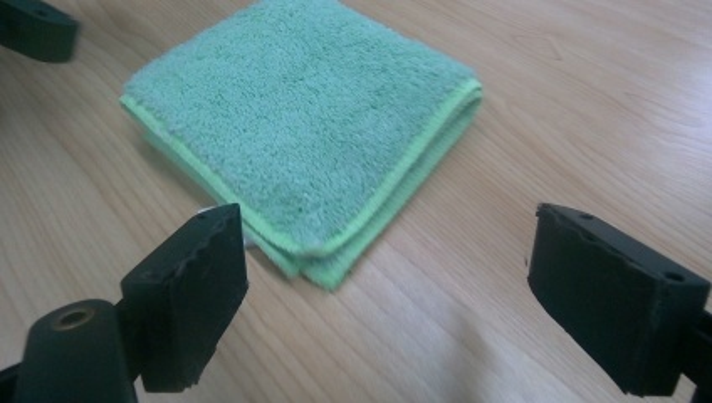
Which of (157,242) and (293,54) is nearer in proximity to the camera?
(157,242)

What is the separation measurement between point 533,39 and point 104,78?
254 millimetres

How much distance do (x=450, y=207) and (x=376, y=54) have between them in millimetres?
80

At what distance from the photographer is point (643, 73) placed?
0.198 meters

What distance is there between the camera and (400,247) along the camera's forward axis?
15.0 centimetres

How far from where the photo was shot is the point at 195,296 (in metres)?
0.068

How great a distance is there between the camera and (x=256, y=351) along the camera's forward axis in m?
0.132

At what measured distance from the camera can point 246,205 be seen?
5.58 inches

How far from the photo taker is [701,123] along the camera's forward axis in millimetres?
179

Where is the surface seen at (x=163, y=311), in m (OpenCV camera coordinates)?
(-0.033, 0.019, 0.062)

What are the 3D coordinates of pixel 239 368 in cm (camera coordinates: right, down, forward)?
(-4.1, 6.0, 12.9)

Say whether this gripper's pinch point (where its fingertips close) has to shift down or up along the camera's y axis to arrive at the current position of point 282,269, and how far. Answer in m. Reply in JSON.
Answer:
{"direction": "down", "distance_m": 0.020}

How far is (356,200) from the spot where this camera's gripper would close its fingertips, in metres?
0.032

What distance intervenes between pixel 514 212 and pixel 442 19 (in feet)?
0.460

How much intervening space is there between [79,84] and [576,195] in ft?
0.885

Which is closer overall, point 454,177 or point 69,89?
point 454,177

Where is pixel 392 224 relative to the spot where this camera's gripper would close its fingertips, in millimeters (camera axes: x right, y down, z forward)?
(7, 3, 43)

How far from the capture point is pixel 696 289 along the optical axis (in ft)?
0.193

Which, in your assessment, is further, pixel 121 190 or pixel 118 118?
pixel 118 118

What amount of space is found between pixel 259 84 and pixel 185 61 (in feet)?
0.133

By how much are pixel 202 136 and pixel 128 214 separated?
0.165 ft

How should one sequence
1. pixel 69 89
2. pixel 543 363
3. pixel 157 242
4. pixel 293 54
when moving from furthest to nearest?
pixel 69 89 → pixel 293 54 → pixel 157 242 → pixel 543 363

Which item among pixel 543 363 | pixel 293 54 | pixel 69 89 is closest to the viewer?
pixel 543 363

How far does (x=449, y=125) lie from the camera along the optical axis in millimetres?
164

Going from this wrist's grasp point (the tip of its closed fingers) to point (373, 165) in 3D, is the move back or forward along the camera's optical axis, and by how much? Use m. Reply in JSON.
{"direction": "forward", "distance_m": 0.036}

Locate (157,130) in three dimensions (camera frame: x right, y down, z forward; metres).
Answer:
(-0.086, -0.031, 0.158)

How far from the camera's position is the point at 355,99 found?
162 millimetres
